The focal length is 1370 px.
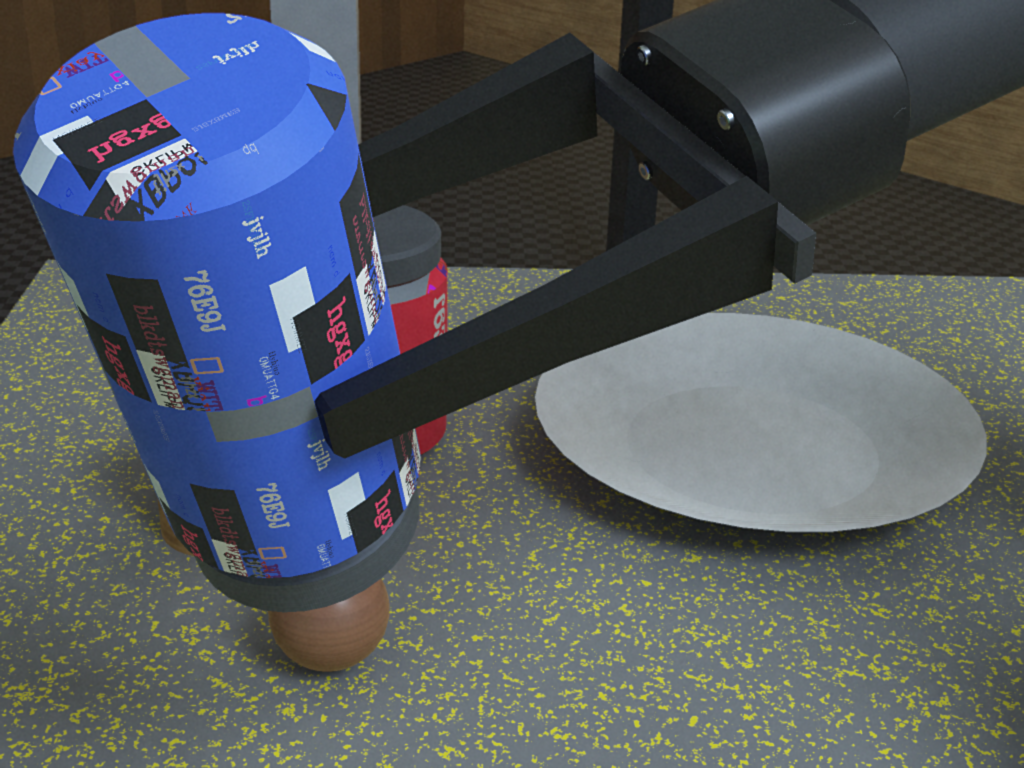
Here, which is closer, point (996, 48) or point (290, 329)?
point (290, 329)

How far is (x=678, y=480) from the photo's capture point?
1.976ft

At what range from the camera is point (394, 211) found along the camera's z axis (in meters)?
0.61

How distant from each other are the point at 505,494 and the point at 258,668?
148 mm

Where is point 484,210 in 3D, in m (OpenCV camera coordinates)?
(-0.061, -0.384, 3.027)

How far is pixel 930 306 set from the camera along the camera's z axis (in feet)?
2.58

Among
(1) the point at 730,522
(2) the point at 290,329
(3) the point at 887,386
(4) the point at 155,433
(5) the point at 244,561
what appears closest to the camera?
(2) the point at 290,329

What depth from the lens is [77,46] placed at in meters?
3.28

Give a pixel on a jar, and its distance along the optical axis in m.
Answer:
(229, 293), 0.258 m

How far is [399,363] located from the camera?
288 millimetres

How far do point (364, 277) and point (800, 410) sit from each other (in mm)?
417

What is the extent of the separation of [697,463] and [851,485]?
0.223 feet

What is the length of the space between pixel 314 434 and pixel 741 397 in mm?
411

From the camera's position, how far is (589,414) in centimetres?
63.6

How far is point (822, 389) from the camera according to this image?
0.68 metres

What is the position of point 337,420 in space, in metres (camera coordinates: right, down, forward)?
(-0.036, 0.008, 0.284)

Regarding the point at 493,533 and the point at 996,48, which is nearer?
the point at 996,48

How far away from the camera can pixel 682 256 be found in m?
0.30
